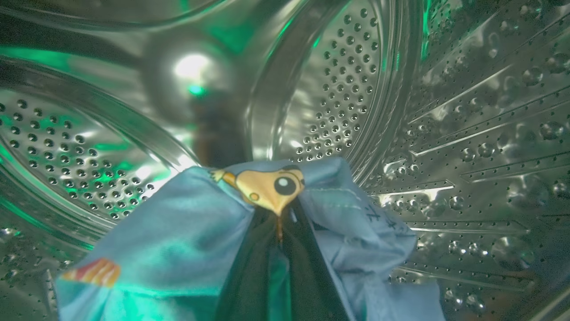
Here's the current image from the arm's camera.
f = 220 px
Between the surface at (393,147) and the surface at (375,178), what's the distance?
Around 50 mm, point to point.
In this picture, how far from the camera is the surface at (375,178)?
Approximately 306 mm.
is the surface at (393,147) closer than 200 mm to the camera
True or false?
False.
